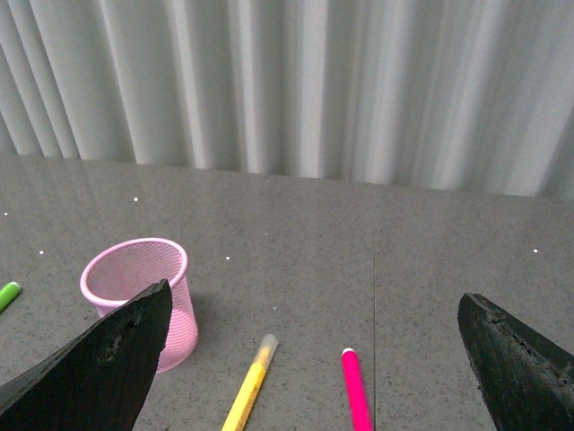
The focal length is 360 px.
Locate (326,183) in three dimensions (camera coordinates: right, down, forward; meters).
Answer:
(0.073, -0.067, 0.668)

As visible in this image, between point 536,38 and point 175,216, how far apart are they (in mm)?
609

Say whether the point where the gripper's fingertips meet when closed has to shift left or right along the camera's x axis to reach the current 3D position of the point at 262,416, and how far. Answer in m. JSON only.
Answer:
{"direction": "left", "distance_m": 0.028}

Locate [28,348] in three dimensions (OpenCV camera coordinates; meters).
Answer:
(-0.257, 0.128, 0.351)

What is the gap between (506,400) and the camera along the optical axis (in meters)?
0.080

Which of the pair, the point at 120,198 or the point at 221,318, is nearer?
the point at 221,318

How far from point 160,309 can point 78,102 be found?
0.768 meters

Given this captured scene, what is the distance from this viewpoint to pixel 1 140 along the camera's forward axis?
2.645ft

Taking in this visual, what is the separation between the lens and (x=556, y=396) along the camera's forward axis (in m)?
0.067

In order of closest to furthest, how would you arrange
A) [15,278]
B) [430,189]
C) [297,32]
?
[15,278], [297,32], [430,189]

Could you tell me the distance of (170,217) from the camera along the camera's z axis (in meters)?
0.562

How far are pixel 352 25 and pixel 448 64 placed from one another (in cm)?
16.7

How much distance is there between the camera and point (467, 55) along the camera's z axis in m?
0.549

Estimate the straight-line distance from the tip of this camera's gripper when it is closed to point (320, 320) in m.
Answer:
0.298

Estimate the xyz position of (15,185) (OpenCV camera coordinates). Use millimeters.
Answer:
(-506, -64, 660)

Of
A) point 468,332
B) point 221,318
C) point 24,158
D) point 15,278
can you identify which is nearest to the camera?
point 468,332

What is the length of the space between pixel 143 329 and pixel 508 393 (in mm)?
84

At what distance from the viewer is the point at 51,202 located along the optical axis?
607 millimetres

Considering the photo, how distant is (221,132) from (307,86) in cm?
19.9

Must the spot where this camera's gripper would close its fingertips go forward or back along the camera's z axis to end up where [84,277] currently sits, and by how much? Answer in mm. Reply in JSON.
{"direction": "forward", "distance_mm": 195}

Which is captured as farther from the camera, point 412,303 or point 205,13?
point 205,13

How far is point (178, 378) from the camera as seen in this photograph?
0.323 m

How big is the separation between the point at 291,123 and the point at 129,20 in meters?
0.330

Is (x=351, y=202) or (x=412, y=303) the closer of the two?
(x=412, y=303)

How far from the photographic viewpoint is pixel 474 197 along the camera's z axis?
63.2 centimetres

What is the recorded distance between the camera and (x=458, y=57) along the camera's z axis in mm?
557

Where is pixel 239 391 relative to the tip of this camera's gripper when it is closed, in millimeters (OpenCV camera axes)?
(-50, 129, 213)
